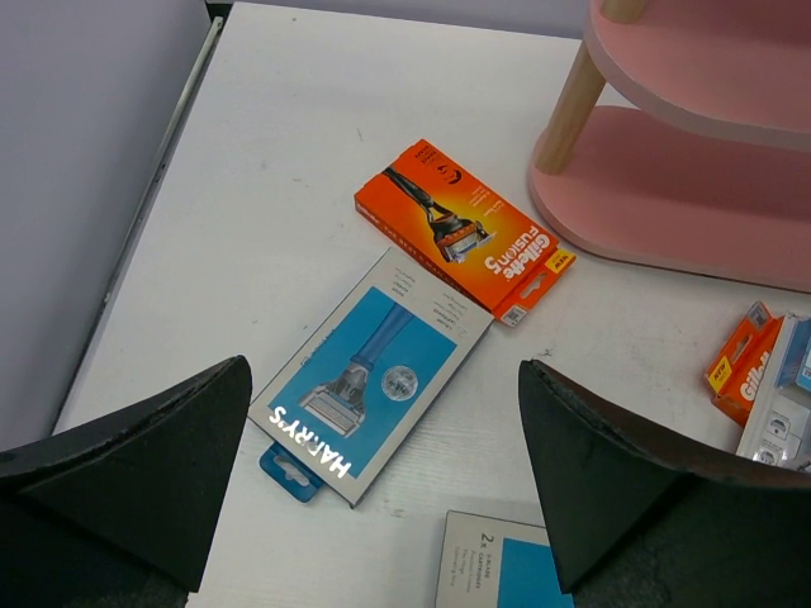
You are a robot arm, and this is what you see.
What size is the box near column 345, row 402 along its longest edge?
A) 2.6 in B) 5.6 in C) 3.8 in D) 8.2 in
D)

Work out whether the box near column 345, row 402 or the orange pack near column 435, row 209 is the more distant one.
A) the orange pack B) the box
A)

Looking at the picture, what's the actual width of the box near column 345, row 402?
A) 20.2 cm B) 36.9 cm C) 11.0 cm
C)

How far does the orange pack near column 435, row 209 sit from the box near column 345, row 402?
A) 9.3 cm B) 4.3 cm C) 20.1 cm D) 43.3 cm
C)

